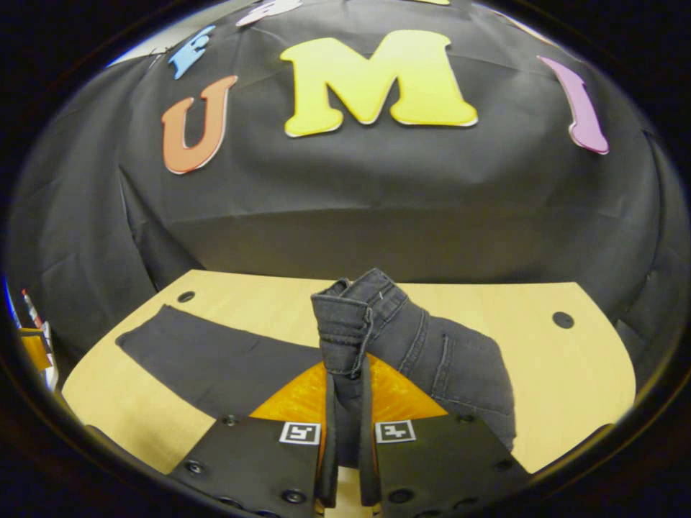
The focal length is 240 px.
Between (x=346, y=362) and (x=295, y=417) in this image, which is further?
(x=346, y=362)

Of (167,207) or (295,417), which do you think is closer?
(295,417)

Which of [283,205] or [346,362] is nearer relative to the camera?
[346,362]

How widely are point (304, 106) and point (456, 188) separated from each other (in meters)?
0.357

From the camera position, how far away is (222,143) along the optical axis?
1.497 ft

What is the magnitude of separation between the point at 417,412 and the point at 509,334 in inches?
13.30

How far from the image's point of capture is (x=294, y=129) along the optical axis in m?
0.402

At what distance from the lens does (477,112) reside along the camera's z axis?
1.033 feet

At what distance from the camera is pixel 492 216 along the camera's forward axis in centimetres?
41.0

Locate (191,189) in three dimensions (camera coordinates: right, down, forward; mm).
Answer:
(-414, -215, 504)

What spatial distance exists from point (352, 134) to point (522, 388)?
54.9cm

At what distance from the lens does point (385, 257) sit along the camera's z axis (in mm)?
516

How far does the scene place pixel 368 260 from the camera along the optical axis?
0.526 metres

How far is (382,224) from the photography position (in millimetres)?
477

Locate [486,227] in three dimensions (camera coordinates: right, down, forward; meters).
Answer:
(0.297, -0.077, 0.425)

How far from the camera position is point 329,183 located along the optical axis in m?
0.450

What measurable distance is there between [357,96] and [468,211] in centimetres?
34.5

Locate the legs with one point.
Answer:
(207, 360)
